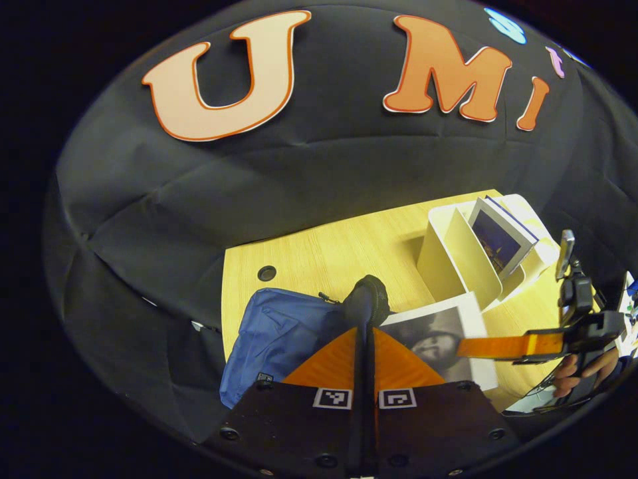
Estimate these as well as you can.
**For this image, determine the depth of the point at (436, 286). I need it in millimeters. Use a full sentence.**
Relative to the camera, the point at (436, 286) sits at a depth of 435 millimeters.

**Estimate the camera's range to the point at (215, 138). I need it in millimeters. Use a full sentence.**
The camera sees the point at (215, 138) at a depth of 345 millimeters.

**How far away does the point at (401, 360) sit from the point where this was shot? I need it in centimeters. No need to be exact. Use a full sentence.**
Measured from the camera, the point at (401, 360) is 9 centimeters away.

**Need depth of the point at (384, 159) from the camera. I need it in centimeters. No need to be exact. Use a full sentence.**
The camera is separated from the point at (384, 159) by 48 centimeters.

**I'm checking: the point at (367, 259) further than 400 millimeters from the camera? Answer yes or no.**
yes

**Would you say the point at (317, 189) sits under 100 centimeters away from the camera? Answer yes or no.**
yes

